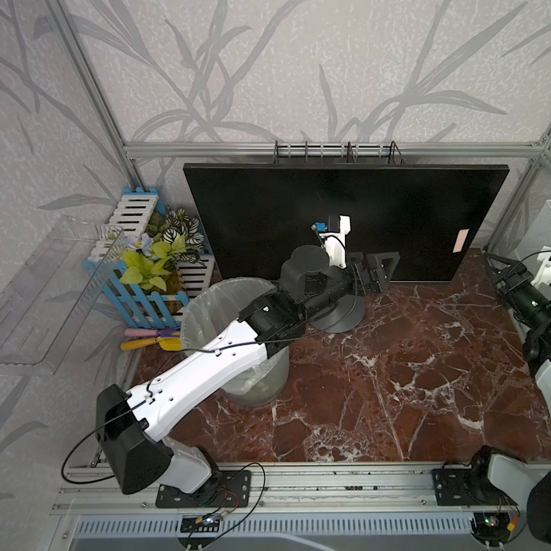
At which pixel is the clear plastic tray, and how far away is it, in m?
(34, 322), 0.693 m
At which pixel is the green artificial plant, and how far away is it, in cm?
(169, 232), 86.9 cm
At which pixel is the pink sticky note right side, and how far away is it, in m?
(458, 247), 0.796 m
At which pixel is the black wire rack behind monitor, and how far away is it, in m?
(282, 150), 0.958 m
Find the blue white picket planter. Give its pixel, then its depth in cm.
(132, 216), 93.8 cm
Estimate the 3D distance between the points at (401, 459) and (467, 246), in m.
0.523
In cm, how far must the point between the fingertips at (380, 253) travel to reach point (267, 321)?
26.7
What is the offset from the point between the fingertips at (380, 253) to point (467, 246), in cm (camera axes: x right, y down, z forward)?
23.4, -2.5, 15.1
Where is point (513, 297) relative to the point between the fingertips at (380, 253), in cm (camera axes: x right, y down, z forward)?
26.6, 8.6, 2.3
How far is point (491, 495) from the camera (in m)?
0.686
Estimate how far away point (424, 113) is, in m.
0.913
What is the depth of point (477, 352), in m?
0.976
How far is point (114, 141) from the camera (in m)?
0.919
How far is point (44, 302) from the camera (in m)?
0.717
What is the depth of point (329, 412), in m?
0.868
